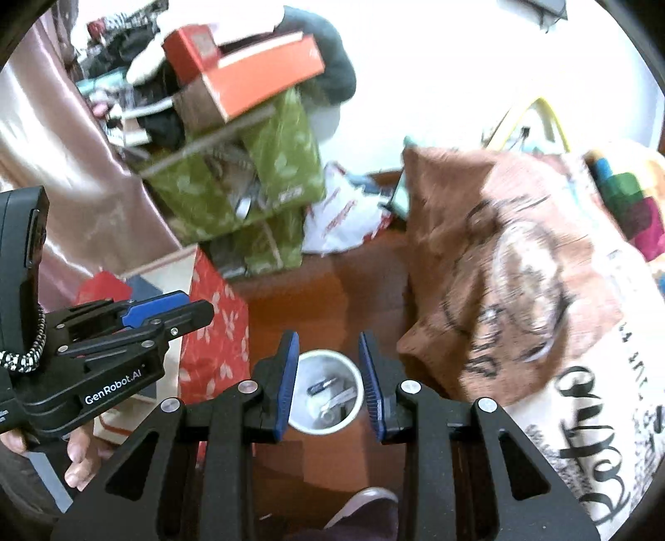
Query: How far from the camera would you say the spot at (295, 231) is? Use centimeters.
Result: 86.6 centimeters
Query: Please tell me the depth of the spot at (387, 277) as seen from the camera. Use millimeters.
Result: 843 millimeters
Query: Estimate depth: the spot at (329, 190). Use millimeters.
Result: 814 millimeters
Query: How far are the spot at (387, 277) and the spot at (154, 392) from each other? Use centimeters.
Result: 75.0 centimeters
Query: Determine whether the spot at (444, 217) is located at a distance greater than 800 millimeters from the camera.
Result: no
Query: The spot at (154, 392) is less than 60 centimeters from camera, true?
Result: yes
